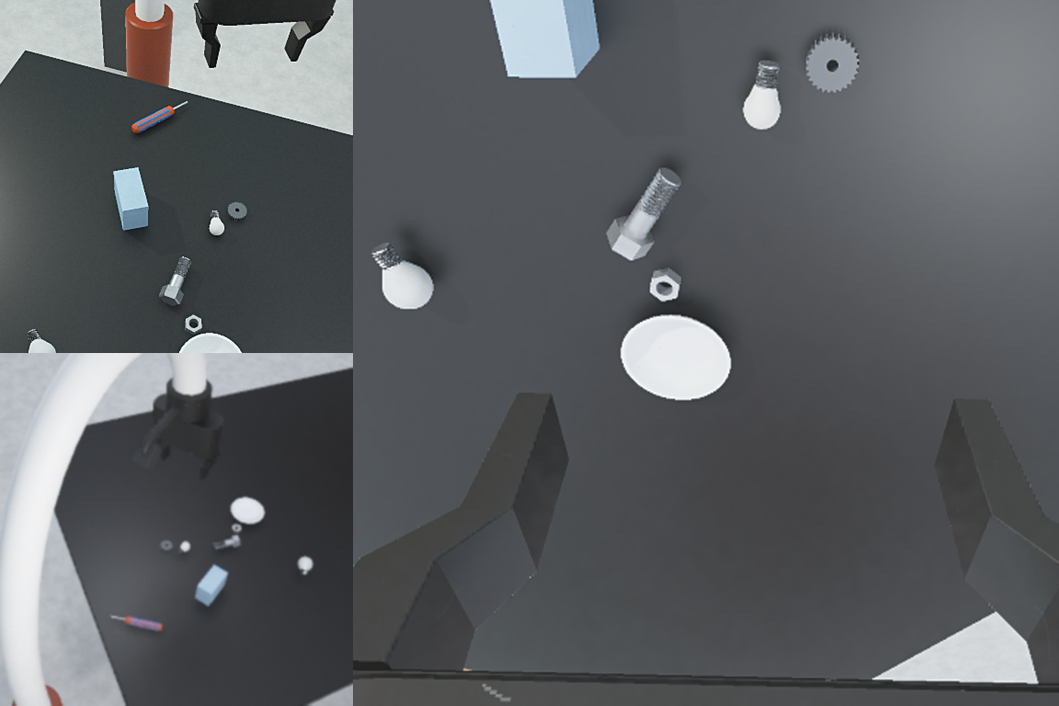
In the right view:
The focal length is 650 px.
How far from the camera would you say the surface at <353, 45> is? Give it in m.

0.38

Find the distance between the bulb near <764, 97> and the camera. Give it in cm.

35

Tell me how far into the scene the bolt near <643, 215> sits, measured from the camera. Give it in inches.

16

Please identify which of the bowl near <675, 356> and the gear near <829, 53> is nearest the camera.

gear

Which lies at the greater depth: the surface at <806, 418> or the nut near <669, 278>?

surface at <806, 418>

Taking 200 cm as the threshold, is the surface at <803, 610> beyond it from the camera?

nope

